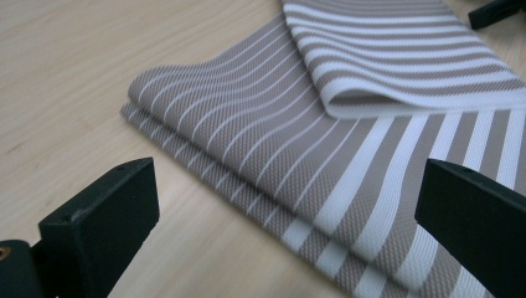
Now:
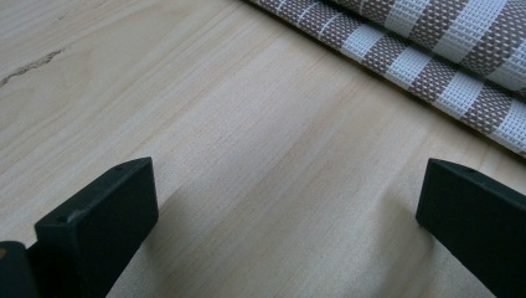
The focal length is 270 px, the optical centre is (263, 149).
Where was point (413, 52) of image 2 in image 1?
[336, 246]
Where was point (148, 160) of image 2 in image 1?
on the gripper
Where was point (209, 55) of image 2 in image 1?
[175, 240]
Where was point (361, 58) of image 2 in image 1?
[297, 248]
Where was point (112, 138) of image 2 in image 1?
out of view
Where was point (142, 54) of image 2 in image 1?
hidden
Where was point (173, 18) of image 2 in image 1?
hidden
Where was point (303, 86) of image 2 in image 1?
[252, 271]
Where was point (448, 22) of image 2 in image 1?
[355, 237]
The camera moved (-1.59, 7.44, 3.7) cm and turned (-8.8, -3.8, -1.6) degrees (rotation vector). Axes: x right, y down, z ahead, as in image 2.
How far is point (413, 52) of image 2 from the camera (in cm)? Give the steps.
Same point in image 1: (336, 246)
Lens distortion: small
With the camera's turn undone = (336, 246) rotated by (8.8, 3.8, 1.6) degrees = (350, 205)
Shift in y = 205 - 52 = 153 px
Pixels from centre = 205 - 149 = 56 px
Depth = (focal length * move down - pixels from centre * move ahead) / shift = (270 * 7.44 - 56 * 3.7) / 153 = (2008.8 - 207.2) / 153 = 1801.6 / 153 = 11.8 cm
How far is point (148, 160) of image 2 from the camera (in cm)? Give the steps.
Same point in image 1: it moves with the camera, so can't triangulate
Depth: about 7.9 cm
